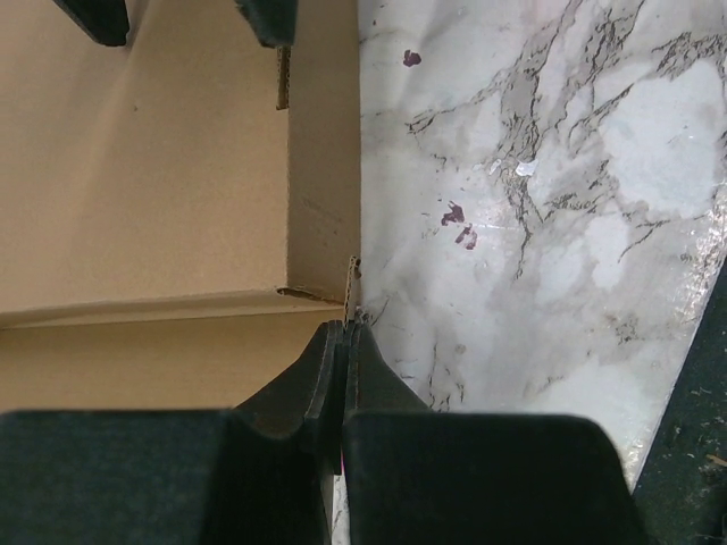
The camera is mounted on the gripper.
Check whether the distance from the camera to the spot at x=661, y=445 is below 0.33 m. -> yes
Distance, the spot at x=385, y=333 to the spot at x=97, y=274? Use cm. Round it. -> 11 cm or so.
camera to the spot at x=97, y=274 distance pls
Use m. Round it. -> 0.17 m, roughly.
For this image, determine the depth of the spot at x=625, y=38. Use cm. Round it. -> Its depth is about 17 cm.
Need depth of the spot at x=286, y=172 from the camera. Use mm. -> About 144 mm.
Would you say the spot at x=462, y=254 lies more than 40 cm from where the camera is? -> no
